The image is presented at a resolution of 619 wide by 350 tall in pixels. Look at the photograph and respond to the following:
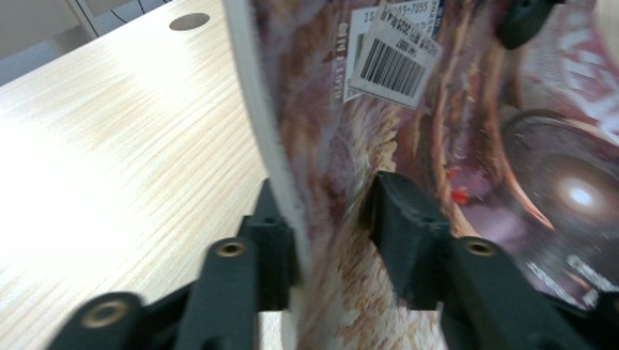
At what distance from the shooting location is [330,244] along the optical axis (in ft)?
0.27

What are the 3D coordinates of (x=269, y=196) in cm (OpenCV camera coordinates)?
(-1.1, 0.6, 8.5)

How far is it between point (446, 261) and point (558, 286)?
86 mm

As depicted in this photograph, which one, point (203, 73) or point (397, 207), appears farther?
point (203, 73)

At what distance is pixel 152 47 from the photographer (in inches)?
13.47

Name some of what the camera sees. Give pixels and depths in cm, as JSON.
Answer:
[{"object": "barcode sticker", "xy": [390, 61], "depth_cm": 8.4}]

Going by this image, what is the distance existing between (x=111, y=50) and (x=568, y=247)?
1.405ft

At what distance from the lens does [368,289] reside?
0.10 metres

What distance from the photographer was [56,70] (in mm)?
328

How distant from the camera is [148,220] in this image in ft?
0.61

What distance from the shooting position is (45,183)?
8.44 inches

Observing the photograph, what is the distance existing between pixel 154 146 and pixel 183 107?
0.153 feet

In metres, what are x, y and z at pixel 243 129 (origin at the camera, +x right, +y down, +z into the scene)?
(-0.049, -0.034, 0.232)

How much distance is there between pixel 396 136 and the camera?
4.16 inches

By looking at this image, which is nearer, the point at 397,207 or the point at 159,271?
the point at 397,207

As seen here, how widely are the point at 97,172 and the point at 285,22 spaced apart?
21.5 cm

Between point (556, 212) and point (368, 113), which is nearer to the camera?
point (368, 113)

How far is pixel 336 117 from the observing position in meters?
0.08
